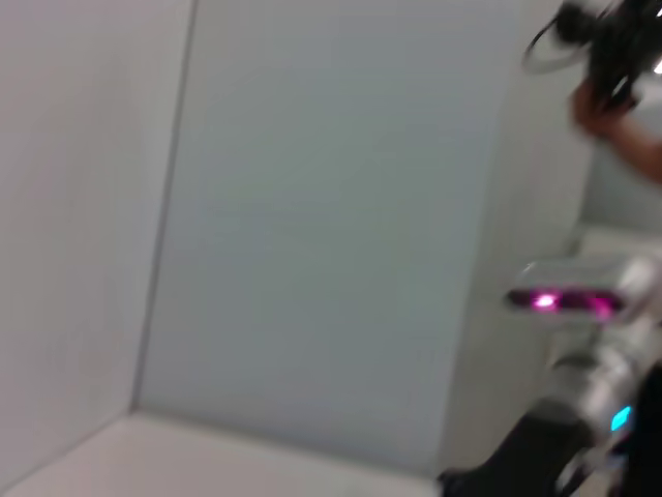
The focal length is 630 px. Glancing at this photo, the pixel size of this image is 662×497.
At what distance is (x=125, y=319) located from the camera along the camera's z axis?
2.417 feet

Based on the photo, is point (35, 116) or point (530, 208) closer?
point (35, 116)

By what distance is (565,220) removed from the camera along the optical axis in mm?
1759

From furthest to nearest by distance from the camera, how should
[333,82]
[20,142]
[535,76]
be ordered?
[535,76] > [333,82] > [20,142]

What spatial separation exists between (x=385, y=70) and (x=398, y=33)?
4.6 cm

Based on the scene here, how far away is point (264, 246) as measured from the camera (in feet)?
2.591

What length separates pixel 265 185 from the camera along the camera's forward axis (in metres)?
0.783

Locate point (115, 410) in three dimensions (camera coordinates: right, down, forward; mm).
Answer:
(-246, 188, 748)

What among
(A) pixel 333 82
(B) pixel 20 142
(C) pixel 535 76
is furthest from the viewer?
(C) pixel 535 76

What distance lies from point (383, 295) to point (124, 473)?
1.183 feet

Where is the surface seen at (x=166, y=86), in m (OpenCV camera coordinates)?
(-0.183, -0.191, 0.732)

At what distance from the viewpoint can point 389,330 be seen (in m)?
0.802

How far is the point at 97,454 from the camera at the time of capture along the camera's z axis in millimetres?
642

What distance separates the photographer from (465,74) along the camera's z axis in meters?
0.772

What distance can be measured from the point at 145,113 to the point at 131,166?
0.060m

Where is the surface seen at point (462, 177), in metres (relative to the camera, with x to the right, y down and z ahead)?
(0.172, -0.092, 0.784)

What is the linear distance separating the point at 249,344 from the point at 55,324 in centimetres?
26.6

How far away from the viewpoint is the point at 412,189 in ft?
2.574

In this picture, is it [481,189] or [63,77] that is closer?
[63,77]

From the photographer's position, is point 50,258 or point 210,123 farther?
point 210,123

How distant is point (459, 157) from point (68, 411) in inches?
20.72

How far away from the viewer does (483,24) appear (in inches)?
30.16

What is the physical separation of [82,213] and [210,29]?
0.299 m
